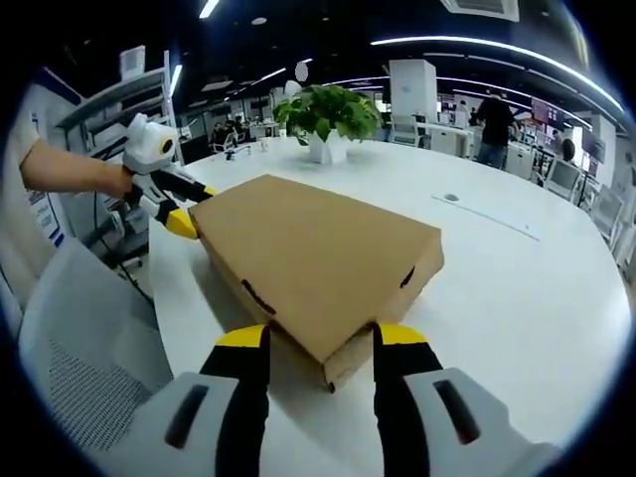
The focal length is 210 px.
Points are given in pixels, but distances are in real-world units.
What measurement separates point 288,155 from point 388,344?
96.6cm

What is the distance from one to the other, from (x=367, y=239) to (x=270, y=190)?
0.155m

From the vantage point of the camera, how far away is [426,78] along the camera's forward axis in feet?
11.737

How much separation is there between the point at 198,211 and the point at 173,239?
0.218 metres

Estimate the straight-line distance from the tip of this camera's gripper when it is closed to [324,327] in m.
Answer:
0.029

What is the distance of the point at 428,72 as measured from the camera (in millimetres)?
3533

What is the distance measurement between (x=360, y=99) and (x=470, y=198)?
1.537 ft

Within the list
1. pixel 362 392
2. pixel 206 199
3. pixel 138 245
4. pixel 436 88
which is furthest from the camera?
pixel 436 88

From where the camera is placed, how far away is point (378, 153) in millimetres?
835

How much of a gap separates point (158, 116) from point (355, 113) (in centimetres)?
341.2

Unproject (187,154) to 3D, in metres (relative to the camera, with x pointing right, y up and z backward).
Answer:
(-1.620, 0.998, -2.079)

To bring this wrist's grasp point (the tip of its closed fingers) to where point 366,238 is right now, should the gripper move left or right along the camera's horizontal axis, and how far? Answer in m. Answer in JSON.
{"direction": "right", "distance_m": 0.025}

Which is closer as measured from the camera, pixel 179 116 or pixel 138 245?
pixel 138 245

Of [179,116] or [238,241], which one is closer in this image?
[238,241]

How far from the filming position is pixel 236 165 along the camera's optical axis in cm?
92.2

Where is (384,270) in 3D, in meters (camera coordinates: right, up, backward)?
(0.042, -0.023, -0.128)

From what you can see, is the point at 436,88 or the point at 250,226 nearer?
the point at 250,226

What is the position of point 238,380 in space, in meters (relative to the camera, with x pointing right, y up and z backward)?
(-0.029, -0.053, -0.059)

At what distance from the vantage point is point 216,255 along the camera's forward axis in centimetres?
17.4

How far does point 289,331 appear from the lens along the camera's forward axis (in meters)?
0.101

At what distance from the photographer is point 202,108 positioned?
4.815m

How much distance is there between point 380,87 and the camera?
4.700 metres

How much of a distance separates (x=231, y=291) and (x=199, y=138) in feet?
9.135

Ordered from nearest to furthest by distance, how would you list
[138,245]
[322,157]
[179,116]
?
[322,157], [138,245], [179,116]

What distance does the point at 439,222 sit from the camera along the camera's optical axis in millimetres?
345

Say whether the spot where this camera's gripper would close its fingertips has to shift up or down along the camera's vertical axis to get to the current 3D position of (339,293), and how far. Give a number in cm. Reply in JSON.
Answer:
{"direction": "up", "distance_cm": 2.2}

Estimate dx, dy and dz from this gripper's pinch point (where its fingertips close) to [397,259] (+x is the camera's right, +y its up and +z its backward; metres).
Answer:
(0.043, 0.039, -0.007)
